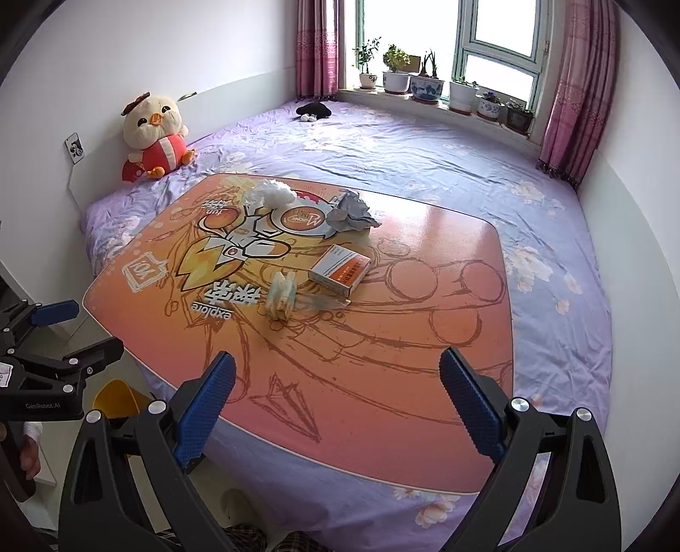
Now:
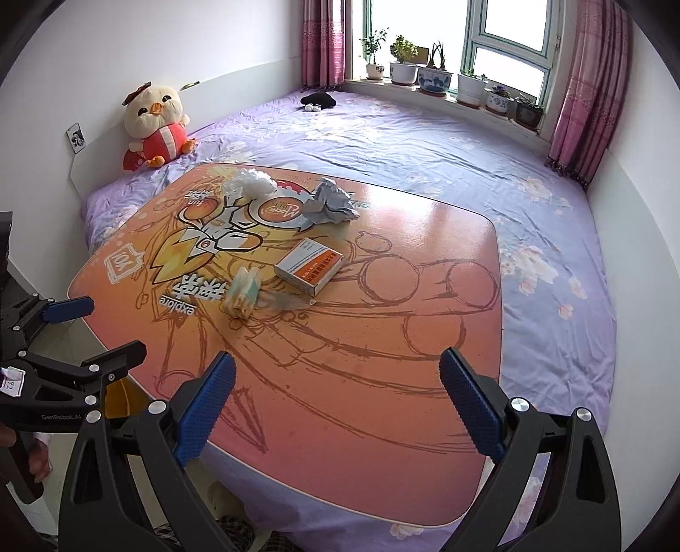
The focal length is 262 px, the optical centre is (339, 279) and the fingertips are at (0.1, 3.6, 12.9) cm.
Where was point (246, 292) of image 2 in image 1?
[287, 295]
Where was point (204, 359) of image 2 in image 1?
[248, 360]
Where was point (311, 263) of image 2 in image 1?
[343, 267]
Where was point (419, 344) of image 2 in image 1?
[444, 334]
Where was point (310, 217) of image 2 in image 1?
[333, 225]
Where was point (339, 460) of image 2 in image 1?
[388, 440]
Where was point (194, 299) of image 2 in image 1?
[229, 304]
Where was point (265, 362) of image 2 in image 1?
[310, 358]
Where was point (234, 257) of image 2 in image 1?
[265, 264]
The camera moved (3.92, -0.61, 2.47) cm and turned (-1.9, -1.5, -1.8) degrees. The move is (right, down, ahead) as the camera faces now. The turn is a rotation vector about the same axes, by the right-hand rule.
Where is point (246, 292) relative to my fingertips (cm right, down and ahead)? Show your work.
Same point in image 1: (287, 295)
Lens distortion: too large to triangulate
Depth by eye ~ 21.9 cm
Right of the camera ~ -8.2 cm
Down from the camera ~ 1.1 cm
Offset = (right, down, depth) - fingertips = (-8.2, 1.1, 21.9) - (0.1, 3.6, 12.9) = (-8.3, -2.5, 9.0) cm
Between the fingers? no
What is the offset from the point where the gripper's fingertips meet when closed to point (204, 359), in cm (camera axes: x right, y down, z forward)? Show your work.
Same point in image 1: (248, 360)
Lens distortion: too large to triangulate
Depth by eye ~ 20.1 cm
Right of the camera ~ -11.9 cm
Down from the camera ~ 7.1 cm
Offset = (right, down, depth) - fingertips = (-11.9, 7.1, 20.1) - (0.1, 3.6, 12.9) = (-12.0, 3.5, 7.2) cm
Between the fingers? no
